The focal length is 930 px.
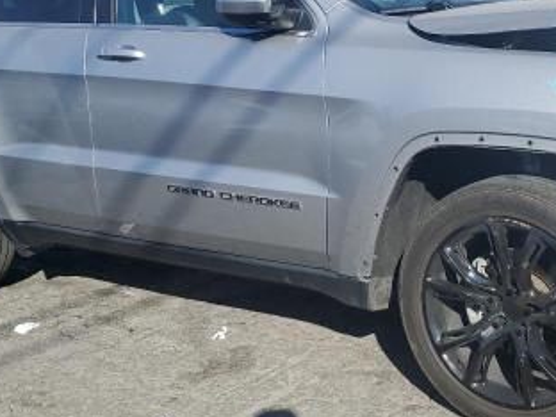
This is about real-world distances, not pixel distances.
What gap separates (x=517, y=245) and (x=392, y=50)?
32.5 inches

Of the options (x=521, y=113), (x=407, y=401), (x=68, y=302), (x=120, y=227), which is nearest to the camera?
(x=521, y=113)

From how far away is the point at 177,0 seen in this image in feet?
13.3

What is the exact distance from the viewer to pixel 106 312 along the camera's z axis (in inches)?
193

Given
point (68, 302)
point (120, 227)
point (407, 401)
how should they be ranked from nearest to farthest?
point (407, 401)
point (120, 227)
point (68, 302)

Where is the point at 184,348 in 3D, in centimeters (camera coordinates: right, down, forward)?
(-42, 64, 433)

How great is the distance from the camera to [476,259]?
10.8 feet

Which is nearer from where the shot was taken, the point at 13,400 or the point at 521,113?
the point at 521,113

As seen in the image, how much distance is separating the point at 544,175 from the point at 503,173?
16 cm

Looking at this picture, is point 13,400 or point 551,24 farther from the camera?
point 13,400

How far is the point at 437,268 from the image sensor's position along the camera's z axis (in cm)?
327

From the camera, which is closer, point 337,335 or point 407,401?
point 407,401

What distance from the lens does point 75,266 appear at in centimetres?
586

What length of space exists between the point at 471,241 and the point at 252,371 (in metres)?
1.24

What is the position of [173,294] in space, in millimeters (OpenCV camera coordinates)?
(-560, 469, 5131)

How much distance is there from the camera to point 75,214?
4482 millimetres

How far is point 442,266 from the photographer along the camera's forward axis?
10.7ft

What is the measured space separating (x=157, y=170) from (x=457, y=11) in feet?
4.69

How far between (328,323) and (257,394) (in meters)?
0.83

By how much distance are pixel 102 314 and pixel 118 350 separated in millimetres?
552

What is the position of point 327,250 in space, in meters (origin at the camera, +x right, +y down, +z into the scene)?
(0.19, 0.16, 3.56)

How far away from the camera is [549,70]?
9.65 feet

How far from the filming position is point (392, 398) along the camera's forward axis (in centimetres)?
363
